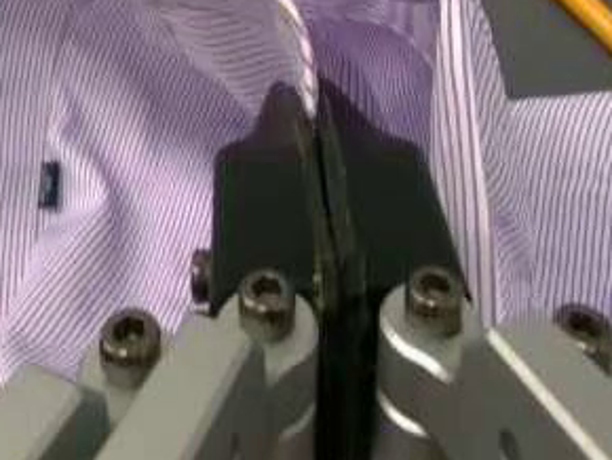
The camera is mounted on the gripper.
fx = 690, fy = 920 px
Figure out the depth difference between the spot at column 566, row 214 and the closer shirt at column 140, row 45 3.9 cm
Estimate how far the spot at column 226, row 359 lies from the shirt at column 140, row 45 in the physical scene. 13.0 cm
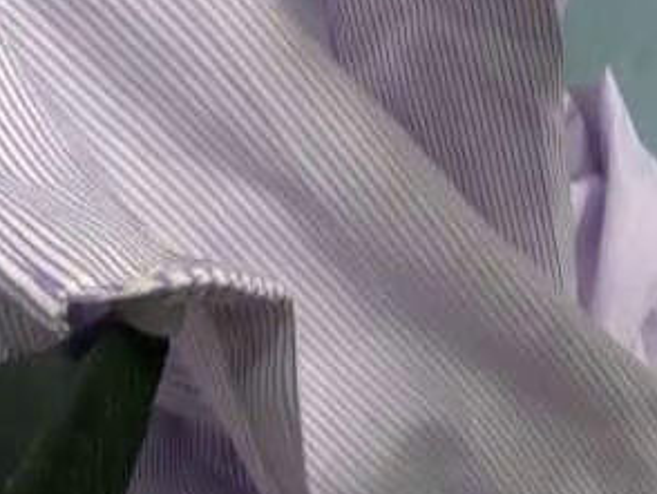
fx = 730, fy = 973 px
Figure out the depth difference between the spot at column 121, row 459 and the closer spot at column 5, row 443 2.2 cm
Estimate how far the spot at column 383, row 166 lies from the spot at column 121, row 459 in the physical scene. 9.1 cm
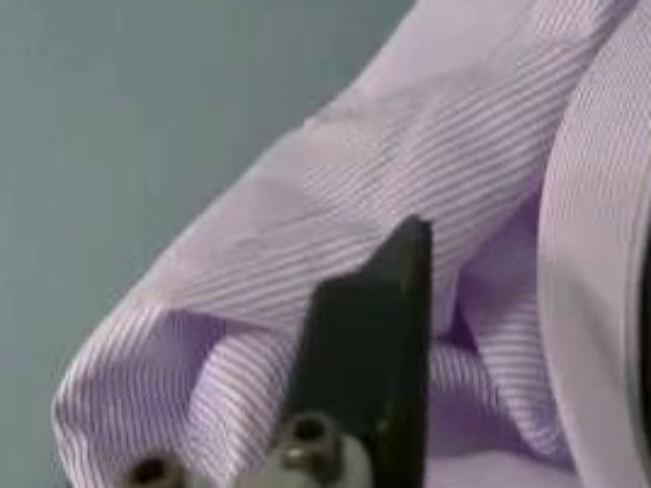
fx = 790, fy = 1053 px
Figure out the depth difference between the spot at column 27, row 268 and the closer spot at column 52, row 71 14.5 cm
Estimate how far the spot at column 88, row 200 lies from the spot at column 78, row 47 in the physical scene. 13.6 cm
